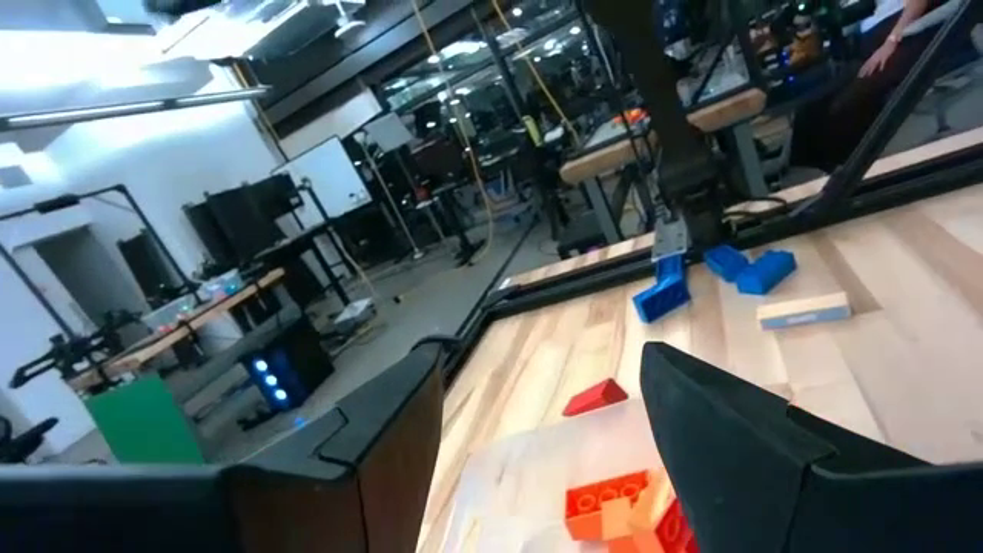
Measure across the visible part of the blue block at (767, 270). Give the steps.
True size ≈ 7.2 cm
Endpoints: (741, 293), (790, 251)
Apparent size = √((790 − 741)² + (293 − 251)²) = 65 px
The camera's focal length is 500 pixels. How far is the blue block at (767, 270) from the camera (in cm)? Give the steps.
Depth = focal length × true size ÷ apparent size = 500 × 7.2 ÷ 65 = 55.4 cm
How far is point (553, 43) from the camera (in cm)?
453.6
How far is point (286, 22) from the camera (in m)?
4.422
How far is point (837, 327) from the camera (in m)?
0.438
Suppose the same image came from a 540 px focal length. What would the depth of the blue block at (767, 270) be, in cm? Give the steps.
Depth = focal length × true size ÷ apparent size = 540 × 7.2 ÷ 65 = 59.8 cm
